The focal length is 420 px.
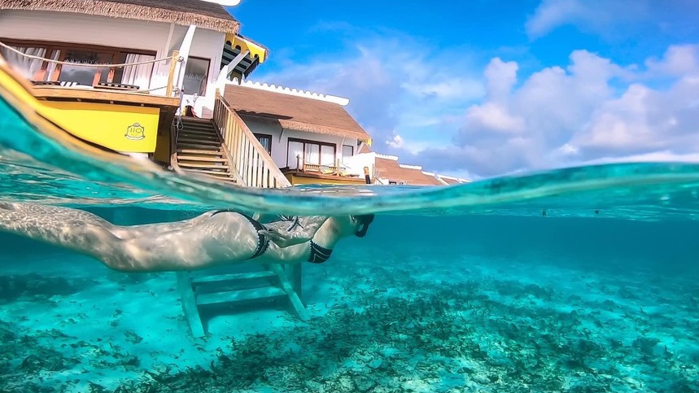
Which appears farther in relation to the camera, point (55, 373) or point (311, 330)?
point (311, 330)

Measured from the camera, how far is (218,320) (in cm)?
848

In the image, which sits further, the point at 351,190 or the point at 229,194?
the point at 351,190

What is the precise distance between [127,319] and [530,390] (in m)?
8.24

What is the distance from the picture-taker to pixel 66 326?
27.8 feet

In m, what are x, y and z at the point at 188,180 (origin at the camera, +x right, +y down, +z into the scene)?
(-2.35, -0.23, 6.11)

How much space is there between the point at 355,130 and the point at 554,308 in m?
12.2

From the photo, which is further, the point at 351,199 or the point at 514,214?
the point at 514,214

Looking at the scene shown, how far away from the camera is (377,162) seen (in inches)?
1119

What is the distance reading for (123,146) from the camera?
11.6m

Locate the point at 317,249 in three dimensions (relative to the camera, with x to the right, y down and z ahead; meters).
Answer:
(-0.43, 0.72, 5.63)

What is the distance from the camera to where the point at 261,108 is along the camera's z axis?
1985 centimetres

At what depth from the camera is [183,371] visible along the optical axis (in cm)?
639

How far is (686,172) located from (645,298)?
11984mm

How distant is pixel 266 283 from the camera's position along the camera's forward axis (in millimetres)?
9436

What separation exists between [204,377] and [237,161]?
765 cm

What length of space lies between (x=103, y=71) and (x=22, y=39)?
7.86ft

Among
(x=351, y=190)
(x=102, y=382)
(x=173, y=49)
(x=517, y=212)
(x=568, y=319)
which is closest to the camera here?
(x=102, y=382)

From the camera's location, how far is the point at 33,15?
13592 millimetres

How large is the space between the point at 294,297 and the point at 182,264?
14.6ft

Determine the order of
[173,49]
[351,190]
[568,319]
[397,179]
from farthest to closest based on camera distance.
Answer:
[397,179], [173,49], [568,319], [351,190]

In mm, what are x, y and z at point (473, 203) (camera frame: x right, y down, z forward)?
(2526, 154, 8452)

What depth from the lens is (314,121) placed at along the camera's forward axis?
2023 centimetres
